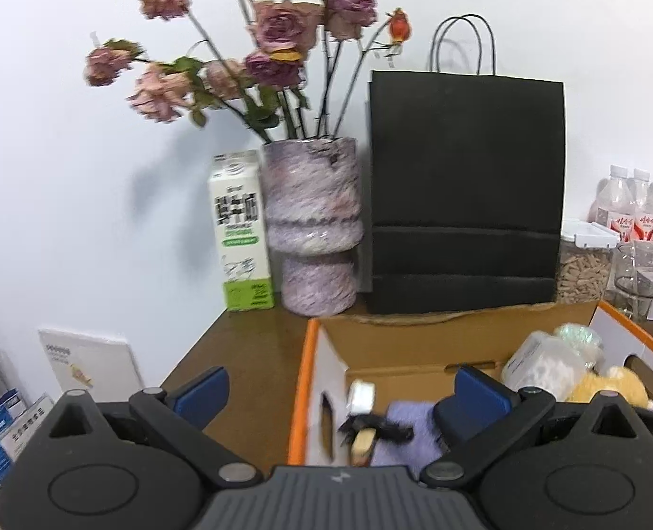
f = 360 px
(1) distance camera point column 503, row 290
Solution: 43.4 centimeters
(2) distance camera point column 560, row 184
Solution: 36.9 centimeters
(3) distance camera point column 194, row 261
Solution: 63.8 centimeters
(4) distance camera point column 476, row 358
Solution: 34.6 centimeters
